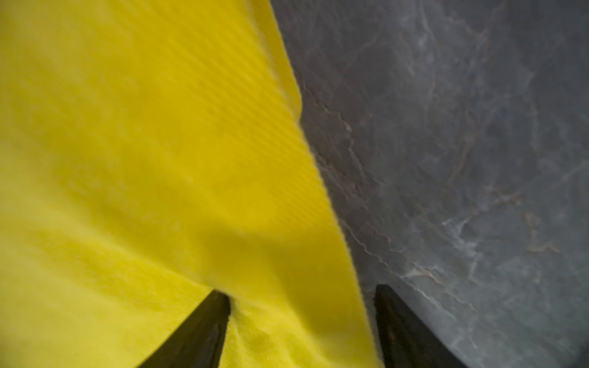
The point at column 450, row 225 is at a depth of 9.1 centimetres.
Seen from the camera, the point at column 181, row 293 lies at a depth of 9.8 centimetres.
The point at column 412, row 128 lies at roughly 7.9 centimetres from the camera.
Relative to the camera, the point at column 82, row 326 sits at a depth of 10.5 centimetres.
